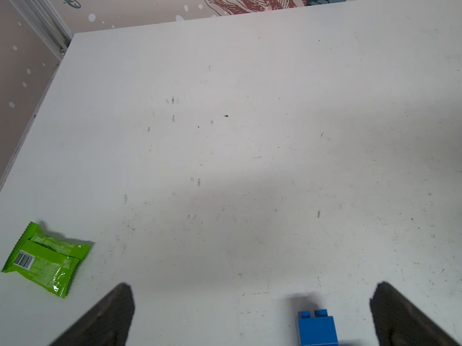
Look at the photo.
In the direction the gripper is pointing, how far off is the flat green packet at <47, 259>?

5.3 in

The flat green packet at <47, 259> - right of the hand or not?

no

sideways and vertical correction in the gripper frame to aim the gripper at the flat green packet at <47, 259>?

left: 9.0 in, then down: 5.2 in

